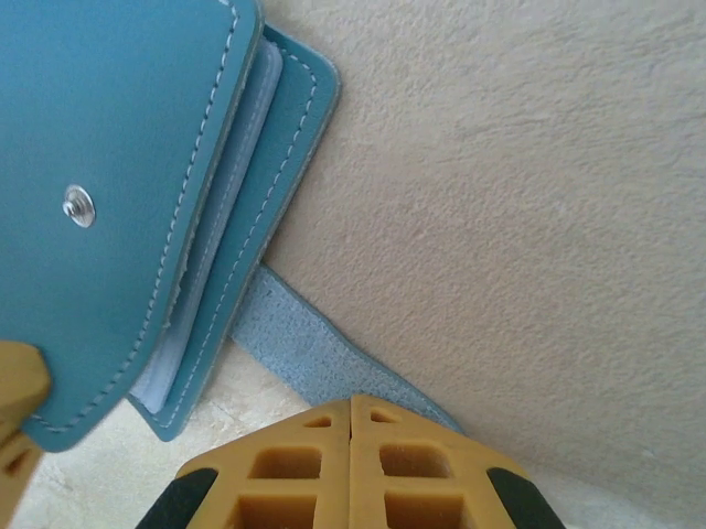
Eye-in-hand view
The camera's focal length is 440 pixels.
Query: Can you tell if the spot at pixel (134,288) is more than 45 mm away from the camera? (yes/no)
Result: yes
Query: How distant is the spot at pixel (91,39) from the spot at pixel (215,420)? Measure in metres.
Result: The distance of the spot at pixel (215,420) from the spot at pixel (91,39) is about 0.093 m.
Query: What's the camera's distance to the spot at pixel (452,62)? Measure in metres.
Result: The camera sees the spot at pixel (452,62) at a depth of 0.066 m.
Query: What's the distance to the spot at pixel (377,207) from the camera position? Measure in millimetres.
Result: From where the picture was taken, the spot at pixel (377,207) is about 79 mm away.
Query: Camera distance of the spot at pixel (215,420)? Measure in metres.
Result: The camera sees the spot at pixel (215,420) at a depth of 0.118 m.
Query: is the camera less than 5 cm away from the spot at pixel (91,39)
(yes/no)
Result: no
